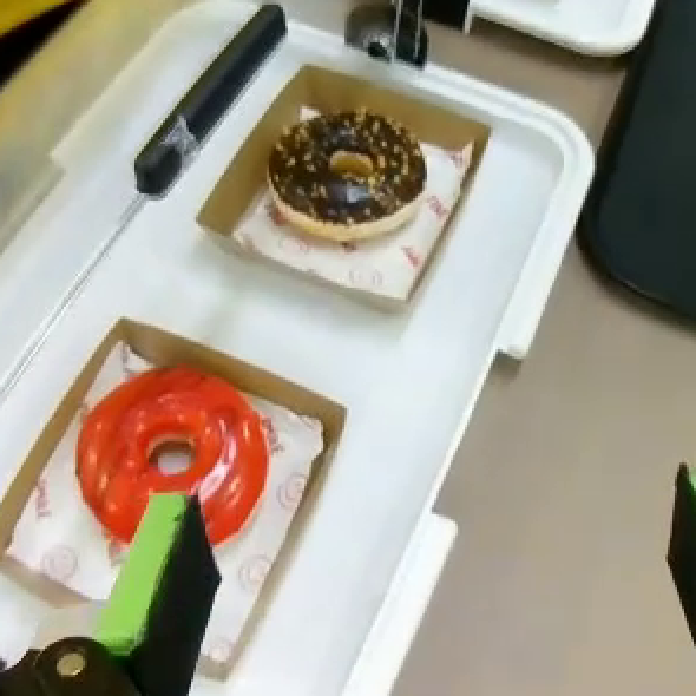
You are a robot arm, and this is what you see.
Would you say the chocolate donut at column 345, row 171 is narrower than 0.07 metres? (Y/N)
N
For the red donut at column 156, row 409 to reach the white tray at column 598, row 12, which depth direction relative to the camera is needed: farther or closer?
Farther
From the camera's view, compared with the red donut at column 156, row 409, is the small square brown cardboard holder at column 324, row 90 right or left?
Right
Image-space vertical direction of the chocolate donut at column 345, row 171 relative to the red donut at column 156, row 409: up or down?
Up
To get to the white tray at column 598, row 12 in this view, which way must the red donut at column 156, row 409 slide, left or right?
Right
